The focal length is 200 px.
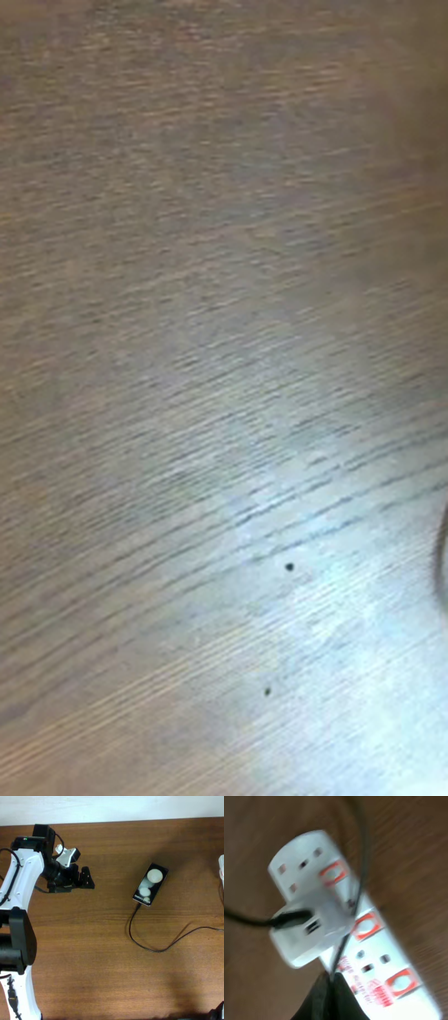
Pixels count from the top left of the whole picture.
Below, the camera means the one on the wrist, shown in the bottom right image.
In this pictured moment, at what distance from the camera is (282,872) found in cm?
19.6

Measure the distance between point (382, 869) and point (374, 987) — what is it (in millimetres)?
104

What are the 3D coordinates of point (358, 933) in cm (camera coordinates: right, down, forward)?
(1.9, 2.1, 17.1)

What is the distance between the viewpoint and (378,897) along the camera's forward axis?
0.19 meters

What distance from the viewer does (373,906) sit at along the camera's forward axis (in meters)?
0.17

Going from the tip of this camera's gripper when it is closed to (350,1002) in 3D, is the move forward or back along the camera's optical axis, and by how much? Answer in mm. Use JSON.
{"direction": "back", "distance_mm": 31}

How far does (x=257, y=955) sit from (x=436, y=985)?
0.655 ft

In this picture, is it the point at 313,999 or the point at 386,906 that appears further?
the point at 386,906

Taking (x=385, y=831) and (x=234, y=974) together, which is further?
(x=234, y=974)

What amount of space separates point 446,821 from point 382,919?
9.7 cm

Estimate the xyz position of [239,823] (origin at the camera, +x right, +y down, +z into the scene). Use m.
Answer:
(-0.120, -0.105, 0.247)

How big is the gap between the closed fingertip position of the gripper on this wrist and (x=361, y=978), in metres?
0.09

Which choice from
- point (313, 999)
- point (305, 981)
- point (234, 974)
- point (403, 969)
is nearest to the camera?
point (313, 999)

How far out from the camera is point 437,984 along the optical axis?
0.18 metres

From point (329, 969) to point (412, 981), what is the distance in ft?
0.23

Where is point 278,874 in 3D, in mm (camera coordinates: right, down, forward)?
(-57, -33, 198)

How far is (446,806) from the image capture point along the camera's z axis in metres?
0.16

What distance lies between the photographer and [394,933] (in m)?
0.19

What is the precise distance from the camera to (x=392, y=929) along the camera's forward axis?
18.7 cm

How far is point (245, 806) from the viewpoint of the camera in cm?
24.2

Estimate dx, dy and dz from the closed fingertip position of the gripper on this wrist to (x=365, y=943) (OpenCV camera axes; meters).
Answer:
(0.026, -0.004, 0.076)

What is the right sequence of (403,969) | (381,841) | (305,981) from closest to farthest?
(403,969), (381,841), (305,981)

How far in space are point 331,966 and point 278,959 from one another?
84 millimetres

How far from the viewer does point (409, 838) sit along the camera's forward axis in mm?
176

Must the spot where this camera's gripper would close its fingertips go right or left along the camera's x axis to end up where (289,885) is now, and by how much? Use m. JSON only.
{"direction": "left", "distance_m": 0.043}

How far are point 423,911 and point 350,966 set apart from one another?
80 millimetres
